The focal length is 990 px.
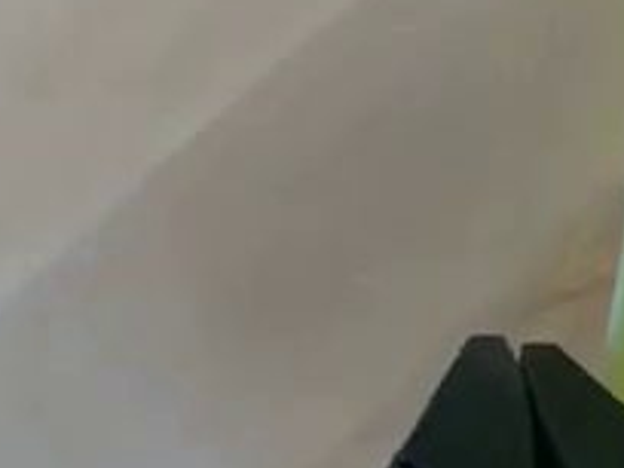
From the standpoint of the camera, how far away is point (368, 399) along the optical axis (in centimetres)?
14.6

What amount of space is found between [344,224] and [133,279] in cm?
3.2

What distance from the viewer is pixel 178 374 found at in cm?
15.1

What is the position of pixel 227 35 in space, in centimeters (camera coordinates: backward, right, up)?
(-14.9, -1.2, 2.9)

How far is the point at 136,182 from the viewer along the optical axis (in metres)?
0.152

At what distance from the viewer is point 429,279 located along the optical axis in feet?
0.471

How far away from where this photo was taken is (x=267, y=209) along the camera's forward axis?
0.148 metres

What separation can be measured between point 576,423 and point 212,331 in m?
0.077

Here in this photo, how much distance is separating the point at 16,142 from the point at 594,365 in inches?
3.61

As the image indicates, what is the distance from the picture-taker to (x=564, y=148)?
14.0 centimetres

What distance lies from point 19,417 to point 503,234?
3.03 inches

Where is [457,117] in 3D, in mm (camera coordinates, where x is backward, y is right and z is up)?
(-143, 21, 17)

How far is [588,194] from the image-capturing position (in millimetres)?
140

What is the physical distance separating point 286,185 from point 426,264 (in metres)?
0.024

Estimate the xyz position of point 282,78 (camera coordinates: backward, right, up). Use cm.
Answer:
(-14.8, -0.4, 2.3)

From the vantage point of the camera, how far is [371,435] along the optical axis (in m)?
0.146

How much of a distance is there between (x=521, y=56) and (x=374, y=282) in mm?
39

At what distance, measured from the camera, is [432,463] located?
0.075 meters
